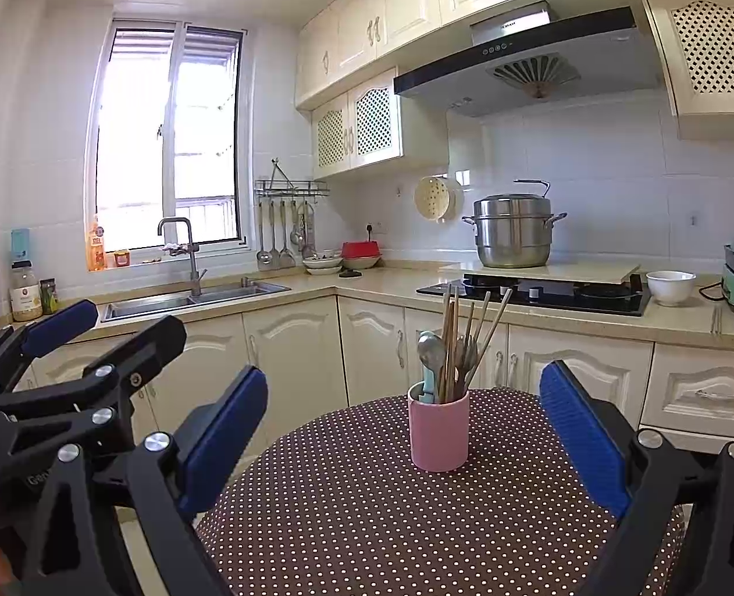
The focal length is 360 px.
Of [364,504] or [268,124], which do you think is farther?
[268,124]

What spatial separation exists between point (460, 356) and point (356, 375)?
1100mm

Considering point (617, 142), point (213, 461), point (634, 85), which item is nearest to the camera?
point (213, 461)

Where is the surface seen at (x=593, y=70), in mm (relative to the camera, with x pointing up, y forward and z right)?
(667, 740, 658)

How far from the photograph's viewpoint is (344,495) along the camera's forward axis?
42.5 centimetres

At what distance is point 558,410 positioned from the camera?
0.324 feet

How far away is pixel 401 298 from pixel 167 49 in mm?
1767

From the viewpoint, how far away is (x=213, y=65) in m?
1.515

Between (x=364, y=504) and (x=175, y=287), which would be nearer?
(x=364, y=504)

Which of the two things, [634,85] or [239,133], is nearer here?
[634,85]

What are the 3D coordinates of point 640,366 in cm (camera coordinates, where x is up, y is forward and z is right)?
(-16.5, 59.8, 58.0)

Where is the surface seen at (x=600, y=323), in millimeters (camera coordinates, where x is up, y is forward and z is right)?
(-65, 664, 506)

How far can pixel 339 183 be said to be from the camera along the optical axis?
1.983 meters

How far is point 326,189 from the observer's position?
1949mm

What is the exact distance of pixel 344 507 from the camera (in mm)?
401

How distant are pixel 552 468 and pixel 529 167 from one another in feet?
3.862

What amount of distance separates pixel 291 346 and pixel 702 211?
5.152ft

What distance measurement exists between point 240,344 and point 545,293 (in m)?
1.041

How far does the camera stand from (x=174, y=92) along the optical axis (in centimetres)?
141.5

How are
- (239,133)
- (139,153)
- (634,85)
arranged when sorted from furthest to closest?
1. (239,133)
2. (139,153)
3. (634,85)

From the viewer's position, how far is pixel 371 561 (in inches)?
12.11

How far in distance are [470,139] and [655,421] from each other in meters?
1.311

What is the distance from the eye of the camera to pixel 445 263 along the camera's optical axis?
1673 millimetres
